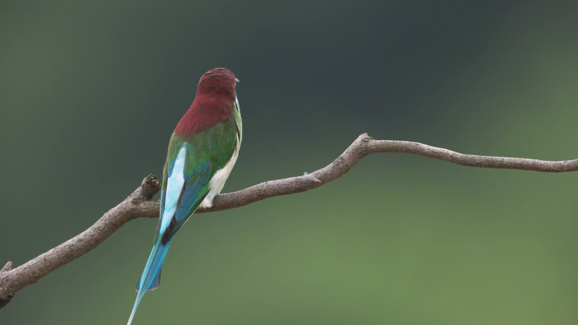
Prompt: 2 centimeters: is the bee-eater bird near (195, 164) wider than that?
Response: Yes.

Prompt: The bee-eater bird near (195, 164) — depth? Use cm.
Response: 68.7 centimeters.

